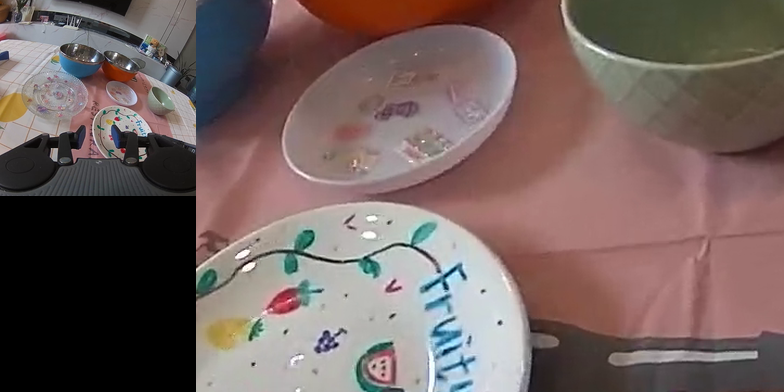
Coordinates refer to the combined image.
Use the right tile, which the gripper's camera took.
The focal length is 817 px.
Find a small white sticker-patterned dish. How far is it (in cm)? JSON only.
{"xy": [402, 120], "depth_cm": 31.8}
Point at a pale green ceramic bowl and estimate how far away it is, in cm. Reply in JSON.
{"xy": [717, 27], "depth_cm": 28.5}
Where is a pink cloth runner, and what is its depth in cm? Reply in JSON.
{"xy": [711, 222], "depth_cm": 24.2}
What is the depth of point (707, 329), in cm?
21.6
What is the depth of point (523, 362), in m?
0.207
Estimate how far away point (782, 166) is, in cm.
25.1
